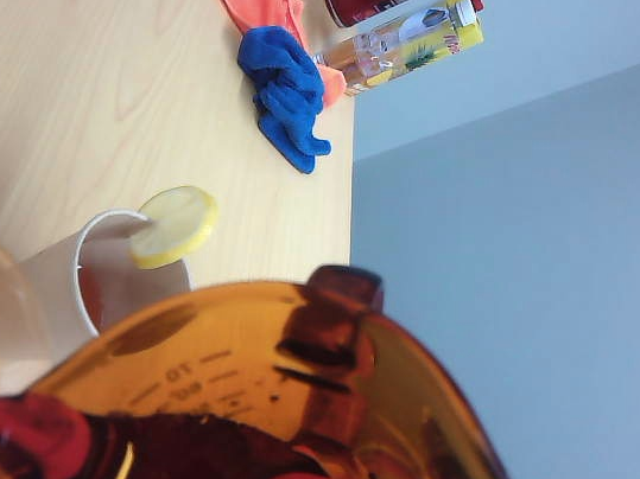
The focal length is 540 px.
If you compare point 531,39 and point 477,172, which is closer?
point 531,39

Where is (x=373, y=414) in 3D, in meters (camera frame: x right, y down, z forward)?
(0.008, 0.026, 0.081)

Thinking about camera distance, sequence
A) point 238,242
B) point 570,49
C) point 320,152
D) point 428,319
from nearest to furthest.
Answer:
point 238,242 → point 320,152 → point 428,319 → point 570,49

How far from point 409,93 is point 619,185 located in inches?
34.69

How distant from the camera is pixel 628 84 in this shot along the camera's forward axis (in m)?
2.069

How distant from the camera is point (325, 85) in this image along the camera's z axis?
0.734 m

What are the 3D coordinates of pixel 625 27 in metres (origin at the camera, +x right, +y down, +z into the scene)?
(1.125, -0.782, 1.957)

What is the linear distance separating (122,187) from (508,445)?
1485 mm

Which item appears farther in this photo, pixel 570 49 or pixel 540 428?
pixel 570 49

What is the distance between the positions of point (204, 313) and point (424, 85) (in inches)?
89.77

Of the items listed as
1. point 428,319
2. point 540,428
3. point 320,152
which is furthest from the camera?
point 428,319

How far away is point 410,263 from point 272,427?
6.664 ft

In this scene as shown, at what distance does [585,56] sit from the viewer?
2.066 m

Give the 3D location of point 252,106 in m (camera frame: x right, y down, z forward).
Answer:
(-0.076, -0.150, 0.605)

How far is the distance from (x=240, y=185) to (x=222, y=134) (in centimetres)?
5.4

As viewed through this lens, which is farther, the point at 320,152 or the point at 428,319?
the point at 428,319

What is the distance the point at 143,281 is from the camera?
30.1 centimetres

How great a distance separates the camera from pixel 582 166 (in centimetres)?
196.6

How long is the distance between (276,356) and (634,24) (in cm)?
233.5

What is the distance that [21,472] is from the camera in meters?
0.065

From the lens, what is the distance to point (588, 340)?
1.614m

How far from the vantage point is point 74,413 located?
0.069 metres

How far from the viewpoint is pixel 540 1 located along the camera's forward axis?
1.888 m
